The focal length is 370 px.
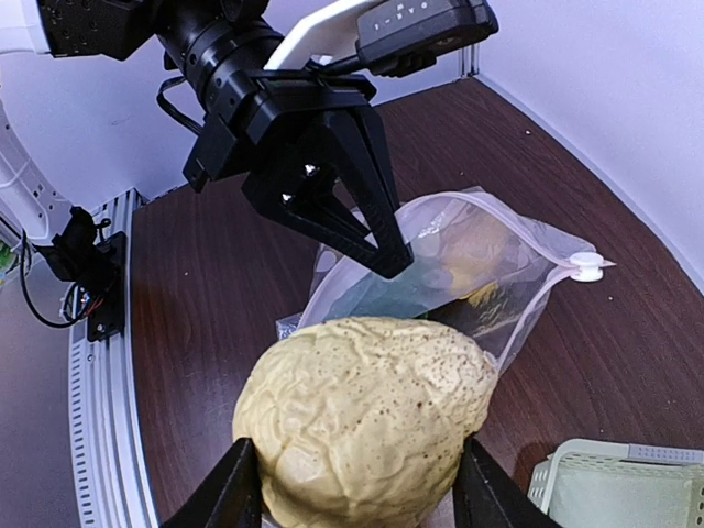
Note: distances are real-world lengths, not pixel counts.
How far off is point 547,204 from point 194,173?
44.3 cm

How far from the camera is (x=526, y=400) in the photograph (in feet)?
1.058

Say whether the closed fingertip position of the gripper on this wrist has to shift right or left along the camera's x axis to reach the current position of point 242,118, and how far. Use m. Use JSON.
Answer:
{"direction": "left", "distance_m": 0.047}

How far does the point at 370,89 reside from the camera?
19.6 cm

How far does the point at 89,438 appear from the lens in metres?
0.356

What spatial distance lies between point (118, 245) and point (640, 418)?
75.3 centimetres

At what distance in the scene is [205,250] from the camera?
50.1cm

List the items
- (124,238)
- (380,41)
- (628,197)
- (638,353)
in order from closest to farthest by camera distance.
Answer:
1. (380,41)
2. (638,353)
3. (628,197)
4. (124,238)

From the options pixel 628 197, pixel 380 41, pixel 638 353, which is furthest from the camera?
pixel 628 197

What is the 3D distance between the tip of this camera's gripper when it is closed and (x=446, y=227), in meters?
0.112

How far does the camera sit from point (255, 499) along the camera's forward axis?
0.210ft

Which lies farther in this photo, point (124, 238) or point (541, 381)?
point (124, 238)

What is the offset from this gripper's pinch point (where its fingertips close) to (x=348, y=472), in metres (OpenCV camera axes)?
(-0.004, -0.011, -0.023)

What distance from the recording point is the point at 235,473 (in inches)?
2.68

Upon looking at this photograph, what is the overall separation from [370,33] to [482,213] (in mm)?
93

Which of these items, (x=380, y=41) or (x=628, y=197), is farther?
(x=628, y=197)

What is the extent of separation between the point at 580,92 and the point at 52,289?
3.091 feet

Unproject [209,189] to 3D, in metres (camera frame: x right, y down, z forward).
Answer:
(-0.245, -0.119, 0.578)

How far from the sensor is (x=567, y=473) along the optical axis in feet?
0.886

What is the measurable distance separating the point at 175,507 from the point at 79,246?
34.4 centimetres

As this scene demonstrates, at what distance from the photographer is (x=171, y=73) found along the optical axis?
0.496 meters

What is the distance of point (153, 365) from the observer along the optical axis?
407mm

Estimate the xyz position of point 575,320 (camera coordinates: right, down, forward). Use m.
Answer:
(0.239, 0.065, 0.358)

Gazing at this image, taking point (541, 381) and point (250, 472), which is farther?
point (541, 381)

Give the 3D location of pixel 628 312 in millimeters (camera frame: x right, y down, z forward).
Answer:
(311, 59, 348)

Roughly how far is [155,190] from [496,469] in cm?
74.5

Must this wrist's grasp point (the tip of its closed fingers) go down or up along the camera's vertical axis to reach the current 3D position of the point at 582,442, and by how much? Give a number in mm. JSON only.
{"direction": "down", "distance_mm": 81}
